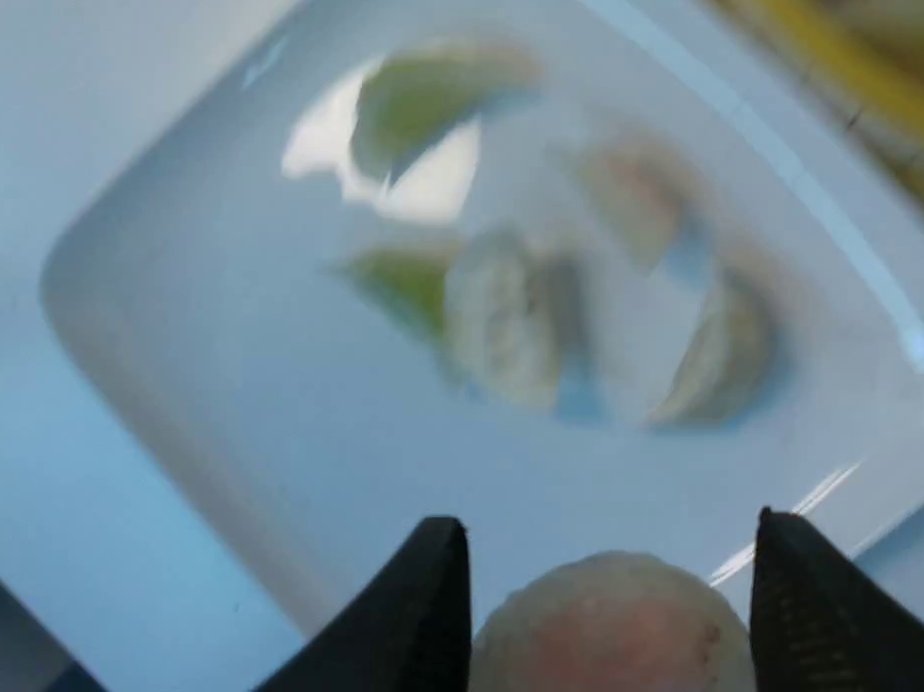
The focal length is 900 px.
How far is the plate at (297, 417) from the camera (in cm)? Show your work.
Actual size ≈ 22.7 cm
Edges: (254, 571), (800, 90)
Size in the image = √((800 - 254)² + (571 - 90)²) = 728 px
Depth = focal length · actual size / size in the image = 900 · 22.7 / 728 = 28.1 cm
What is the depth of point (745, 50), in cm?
25.5
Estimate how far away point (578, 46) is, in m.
0.275
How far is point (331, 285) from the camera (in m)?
0.291
